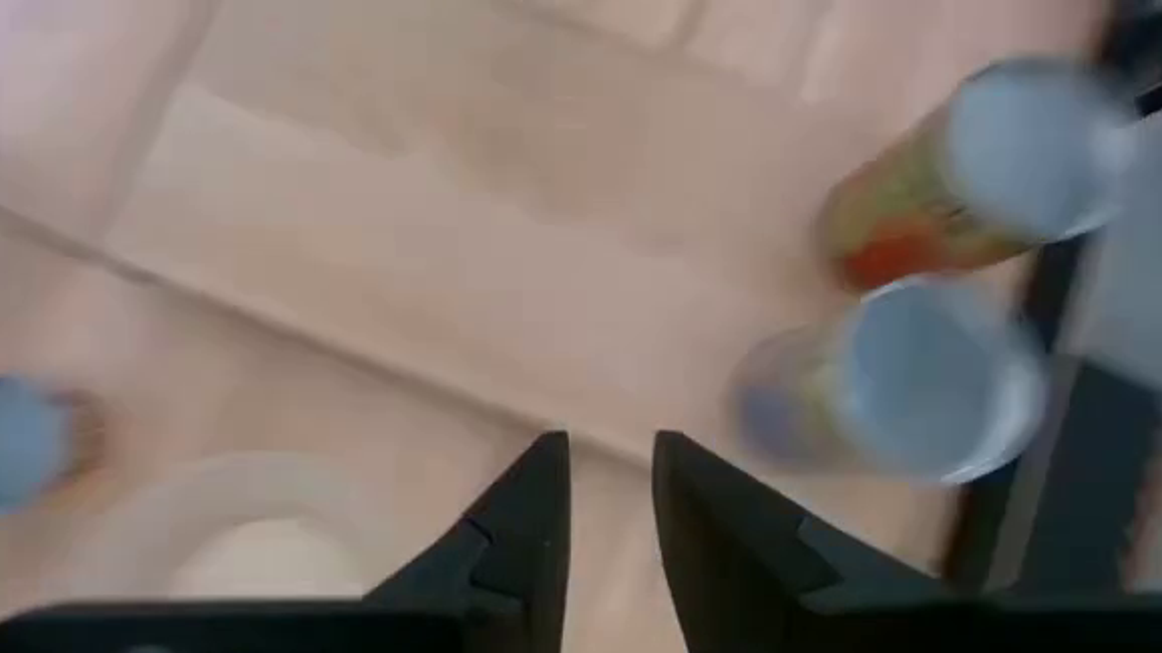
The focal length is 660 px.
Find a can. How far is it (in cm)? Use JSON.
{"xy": [990, 183], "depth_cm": 22.2}
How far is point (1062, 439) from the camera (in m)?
0.333
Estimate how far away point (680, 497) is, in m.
0.094
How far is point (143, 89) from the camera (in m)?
0.357
